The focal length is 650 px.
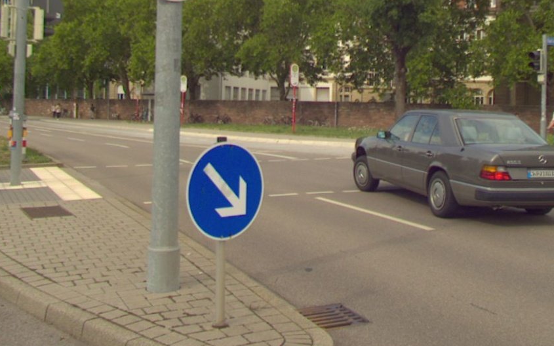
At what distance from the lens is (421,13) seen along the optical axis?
3041 centimetres

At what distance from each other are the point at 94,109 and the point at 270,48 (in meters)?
31.4

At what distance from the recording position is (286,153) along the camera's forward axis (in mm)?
21015

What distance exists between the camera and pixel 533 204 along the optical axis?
7343mm

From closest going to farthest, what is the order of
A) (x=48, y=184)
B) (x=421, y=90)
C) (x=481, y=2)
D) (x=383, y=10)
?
(x=48, y=184) < (x=383, y=10) < (x=421, y=90) < (x=481, y=2)

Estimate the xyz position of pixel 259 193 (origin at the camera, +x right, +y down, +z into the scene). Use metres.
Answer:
(-0.30, 0.32, 11.22)

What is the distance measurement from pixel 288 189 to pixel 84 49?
56320 millimetres

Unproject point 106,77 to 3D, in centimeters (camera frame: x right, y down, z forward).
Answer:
(-1867, -1024, 7165)

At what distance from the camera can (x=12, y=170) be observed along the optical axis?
1470 cm

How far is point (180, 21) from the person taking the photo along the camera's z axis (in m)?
63.9

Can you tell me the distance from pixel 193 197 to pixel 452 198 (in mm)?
4111

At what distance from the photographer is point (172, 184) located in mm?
12345

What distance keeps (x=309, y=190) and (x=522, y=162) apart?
15.5 ft

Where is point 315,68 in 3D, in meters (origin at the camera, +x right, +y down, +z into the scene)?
(3.36, -9.00, 57.23)

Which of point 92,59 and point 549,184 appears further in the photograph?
point 92,59

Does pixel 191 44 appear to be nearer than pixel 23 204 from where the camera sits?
No

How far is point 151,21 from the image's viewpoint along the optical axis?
192 feet

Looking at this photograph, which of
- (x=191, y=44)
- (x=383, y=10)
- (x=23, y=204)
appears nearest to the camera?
(x=23, y=204)

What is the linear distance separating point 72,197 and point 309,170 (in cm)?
612

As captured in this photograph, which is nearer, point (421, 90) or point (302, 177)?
point (302, 177)

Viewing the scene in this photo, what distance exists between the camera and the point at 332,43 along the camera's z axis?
1878 inches

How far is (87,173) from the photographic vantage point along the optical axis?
14.2 meters

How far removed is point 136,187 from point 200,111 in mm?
50521
